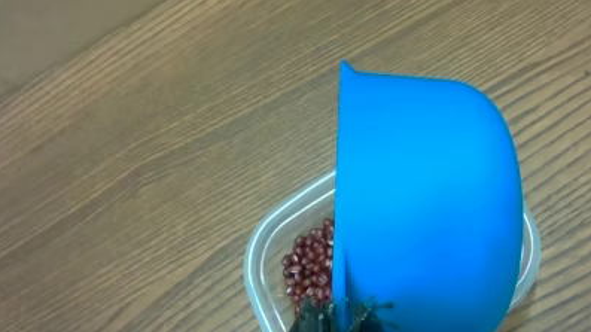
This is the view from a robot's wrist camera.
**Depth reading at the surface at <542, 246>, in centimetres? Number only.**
30.5

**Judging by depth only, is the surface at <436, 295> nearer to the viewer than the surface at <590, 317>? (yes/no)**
yes

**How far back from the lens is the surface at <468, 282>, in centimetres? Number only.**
9.5

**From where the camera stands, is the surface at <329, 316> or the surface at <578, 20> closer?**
surface at <329, 316>

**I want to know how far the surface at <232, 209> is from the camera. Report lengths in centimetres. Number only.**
38.4

